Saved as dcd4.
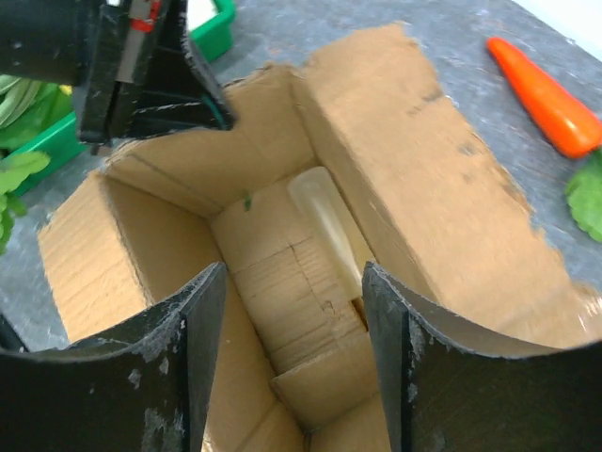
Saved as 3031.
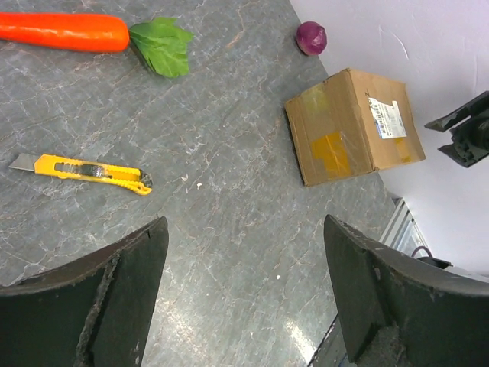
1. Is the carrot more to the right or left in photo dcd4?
Right
